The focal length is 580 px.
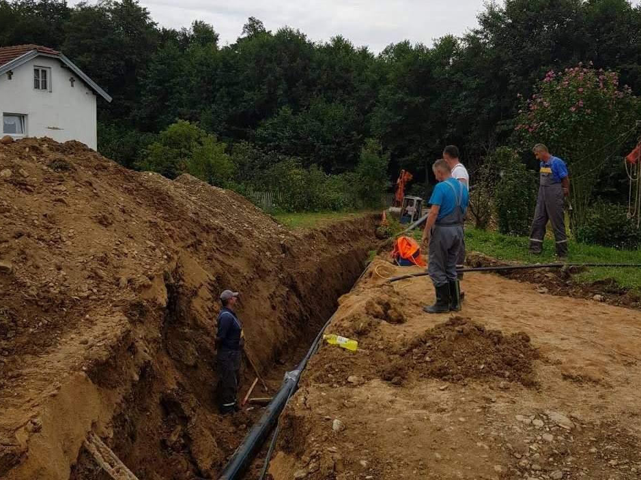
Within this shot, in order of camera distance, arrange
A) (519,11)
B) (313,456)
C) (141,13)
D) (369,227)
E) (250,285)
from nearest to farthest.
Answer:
(313,456) < (250,285) < (369,227) < (519,11) < (141,13)

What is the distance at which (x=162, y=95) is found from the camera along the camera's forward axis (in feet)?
136

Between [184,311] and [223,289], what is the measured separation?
161 centimetres

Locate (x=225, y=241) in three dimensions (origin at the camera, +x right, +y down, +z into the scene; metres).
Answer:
(-1.81, 0.03, 11.02)

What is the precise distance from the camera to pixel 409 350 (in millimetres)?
5767

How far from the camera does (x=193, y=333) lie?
7.96 m

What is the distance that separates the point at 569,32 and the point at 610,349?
23708 mm

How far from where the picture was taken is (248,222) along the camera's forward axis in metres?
13.1

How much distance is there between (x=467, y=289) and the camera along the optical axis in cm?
868

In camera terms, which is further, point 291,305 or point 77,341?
point 291,305

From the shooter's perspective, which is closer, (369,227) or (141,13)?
(369,227)

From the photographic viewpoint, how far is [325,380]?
5469 mm

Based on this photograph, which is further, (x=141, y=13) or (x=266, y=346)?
(x=141, y=13)

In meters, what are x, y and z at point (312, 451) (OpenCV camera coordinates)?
(-0.06, 1.58, 4.31)

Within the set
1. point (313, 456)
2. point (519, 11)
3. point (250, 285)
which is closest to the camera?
point (313, 456)

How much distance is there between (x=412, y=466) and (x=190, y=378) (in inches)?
170

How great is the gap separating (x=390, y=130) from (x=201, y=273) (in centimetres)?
2332

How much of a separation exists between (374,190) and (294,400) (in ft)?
62.8

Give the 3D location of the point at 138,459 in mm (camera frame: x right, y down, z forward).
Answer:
(-1800, 2167, 5692)

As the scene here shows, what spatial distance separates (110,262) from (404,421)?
14.5 ft

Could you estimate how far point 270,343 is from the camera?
9.86m

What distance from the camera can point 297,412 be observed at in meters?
4.91

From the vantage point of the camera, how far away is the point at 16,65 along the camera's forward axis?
77.4 ft
